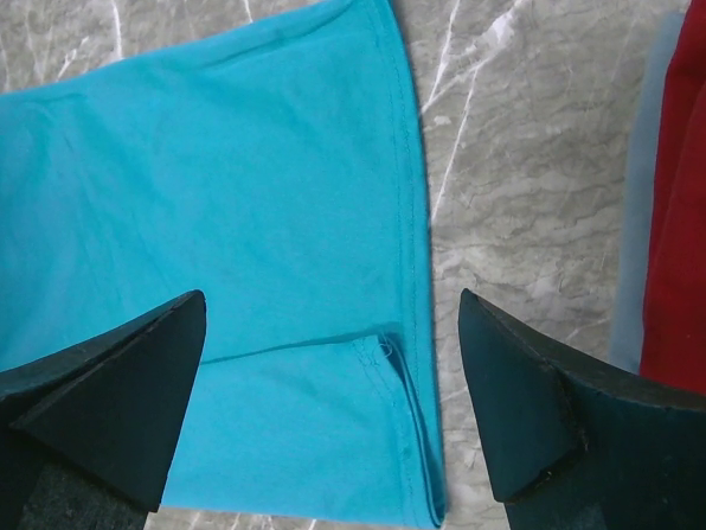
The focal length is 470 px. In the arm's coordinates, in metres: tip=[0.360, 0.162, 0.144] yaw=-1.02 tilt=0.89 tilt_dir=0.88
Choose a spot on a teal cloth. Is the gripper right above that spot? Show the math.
Teal cloth: pixel (239, 165)
Where the gripper would land: (420, 269)
Gap right in the picture ≈ -0.120 m
Gap up in the picture ≈ 0.064 m
Picture right, in the arm's axes = (cos(yaw), sin(yaw)) = (cos(-1.02), sin(-1.02)) = (0.523, -0.852)
Picture up, in the arm's axes = (-sin(yaw), cos(yaw)) = (0.852, 0.523)
Move = gap right * picture right + gap up * picture up = -0.120 * (0.523, -0.852) + 0.064 * (0.852, 0.523) = (-0.008, 0.136) m
New position = tip + move = (0.360, 0.162) + (-0.008, 0.136) = (0.352, 0.298) m
Distance to move = sqrt((-0.008)^2 + 0.136^2) = 0.136 m
Lined up (within 0.02 m)? 0.136 >= 0.02, so no
